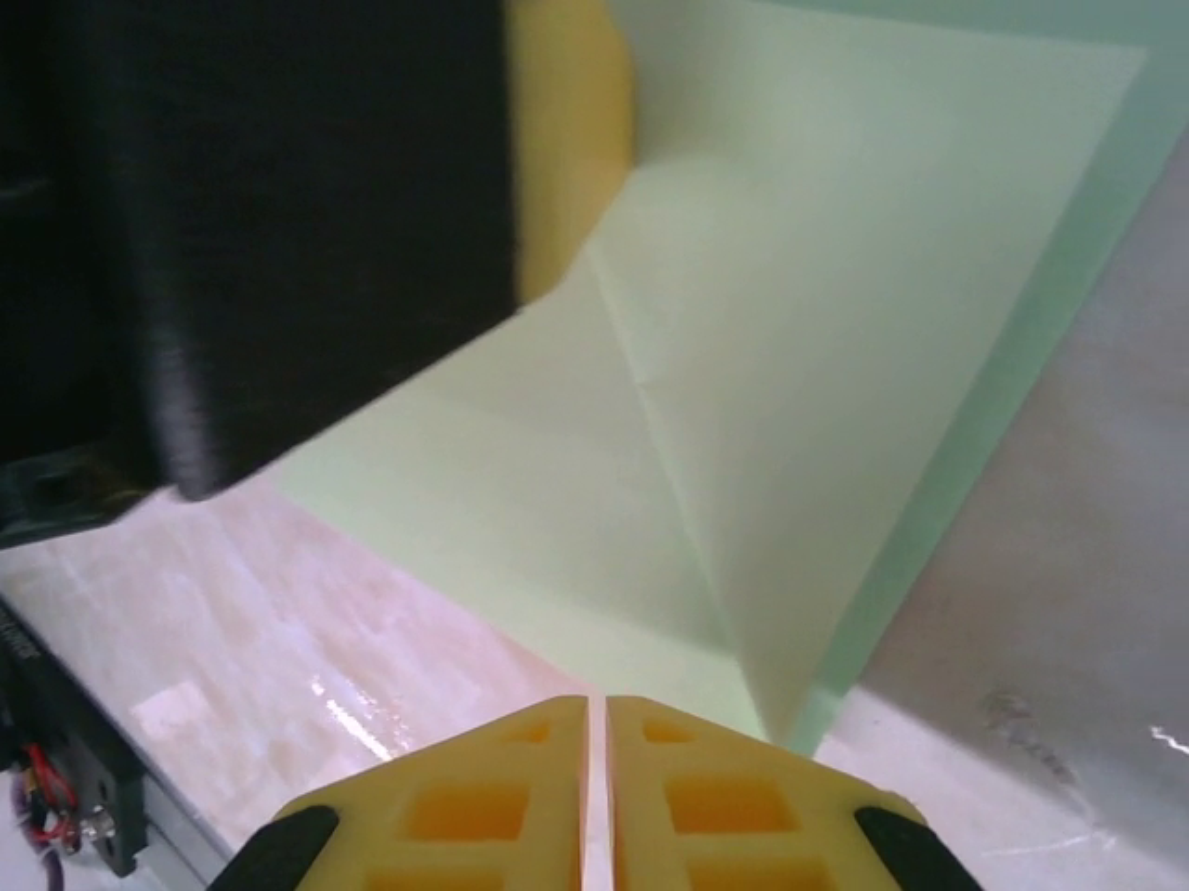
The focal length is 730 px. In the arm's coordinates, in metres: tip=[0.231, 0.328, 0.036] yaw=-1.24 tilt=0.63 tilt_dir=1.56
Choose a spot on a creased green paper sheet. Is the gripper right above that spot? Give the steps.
Creased green paper sheet: pixel (692, 477)
Spot straight below the gripper: (695, 642)
Gap right in the picture: about -0.001 m
Gap up in the picture: about 0.027 m
Picture right, in the arm's axes = (cos(yaw), sin(yaw)) = (cos(-1.24), sin(-1.24)) = (0.325, -0.946)
Picture up, in the arm's axes = (-sin(yaw), cos(yaw)) = (0.946, 0.325)
Move = gap right * picture right + gap up * picture up = -0.001 * (0.325, -0.946) + 0.027 * (0.946, 0.325) = (0.025, 0.010) m
New position = tip + move = (0.231, 0.328) + (0.025, 0.010) = (0.256, 0.338) m
Length of the move = sqrt(0.025^2 + 0.010^2) = 0.027 m
Lined up (within 0.02 m)? 0.027 >= 0.02, so no
